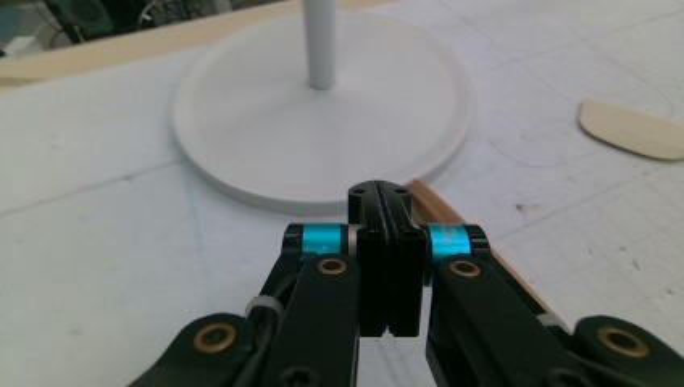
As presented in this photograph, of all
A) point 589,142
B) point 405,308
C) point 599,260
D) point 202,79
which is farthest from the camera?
point 202,79

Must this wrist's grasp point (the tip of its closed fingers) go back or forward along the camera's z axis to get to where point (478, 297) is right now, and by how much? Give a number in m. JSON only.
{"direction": "back", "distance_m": 0.052}

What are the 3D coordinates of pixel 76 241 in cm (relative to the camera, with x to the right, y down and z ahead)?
(-14.3, 2.6, 18.7)

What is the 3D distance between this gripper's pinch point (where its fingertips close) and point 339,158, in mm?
95

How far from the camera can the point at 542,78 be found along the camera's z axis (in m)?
0.264

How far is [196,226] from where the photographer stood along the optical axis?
19.1 cm

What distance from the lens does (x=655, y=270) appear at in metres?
0.171

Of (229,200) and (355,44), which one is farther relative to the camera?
(355,44)

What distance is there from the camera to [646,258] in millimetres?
175

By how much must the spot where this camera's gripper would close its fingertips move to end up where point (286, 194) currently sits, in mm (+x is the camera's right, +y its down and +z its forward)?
(-40, -7, 75)

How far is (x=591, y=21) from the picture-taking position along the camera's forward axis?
12.26 inches

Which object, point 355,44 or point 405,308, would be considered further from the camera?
point 355,44

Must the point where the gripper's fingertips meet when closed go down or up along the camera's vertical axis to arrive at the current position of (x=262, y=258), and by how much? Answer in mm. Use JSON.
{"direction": "down", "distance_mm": 26}

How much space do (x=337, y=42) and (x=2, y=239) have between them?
0.811ft

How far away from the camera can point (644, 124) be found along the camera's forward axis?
0.750ft

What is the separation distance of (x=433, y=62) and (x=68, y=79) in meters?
0.284

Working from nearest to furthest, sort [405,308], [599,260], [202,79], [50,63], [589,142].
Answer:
[405,308] → [599,260] → [589,142] → [202,79] → [50,63]

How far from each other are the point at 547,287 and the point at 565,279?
0.42 inches

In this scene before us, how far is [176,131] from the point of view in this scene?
0.221m

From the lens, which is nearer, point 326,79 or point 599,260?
point 599,260

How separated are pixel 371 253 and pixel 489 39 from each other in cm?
28.8

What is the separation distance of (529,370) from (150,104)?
0.913 ft

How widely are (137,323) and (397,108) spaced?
0.188 m

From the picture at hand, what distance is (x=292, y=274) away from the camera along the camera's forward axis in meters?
0.076

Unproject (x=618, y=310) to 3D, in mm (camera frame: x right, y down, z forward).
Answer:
(127, 54, 160)

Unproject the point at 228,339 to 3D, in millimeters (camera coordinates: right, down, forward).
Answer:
(-18, 23, 55)

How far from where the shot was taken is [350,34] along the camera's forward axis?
0.928ft
